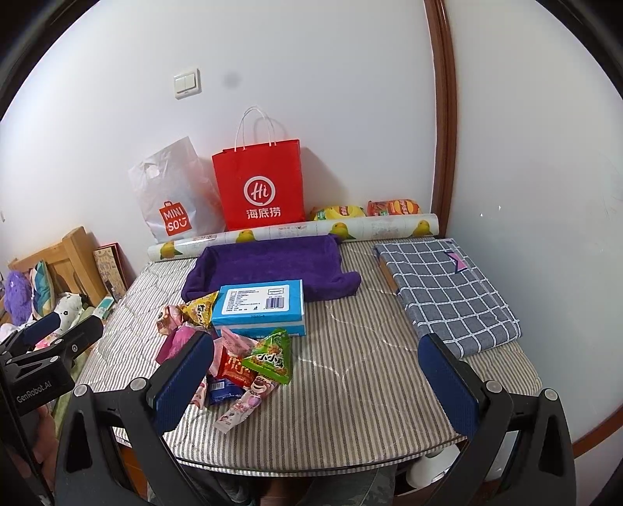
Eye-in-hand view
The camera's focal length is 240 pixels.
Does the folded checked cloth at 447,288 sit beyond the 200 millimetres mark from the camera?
Yes
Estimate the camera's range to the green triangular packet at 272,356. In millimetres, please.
322 millimetres
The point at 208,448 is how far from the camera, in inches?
9 inches
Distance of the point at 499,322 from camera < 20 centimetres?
No
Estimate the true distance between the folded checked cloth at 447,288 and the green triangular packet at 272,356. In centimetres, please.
36 centimetres
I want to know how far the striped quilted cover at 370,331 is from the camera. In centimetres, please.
40 centimetres
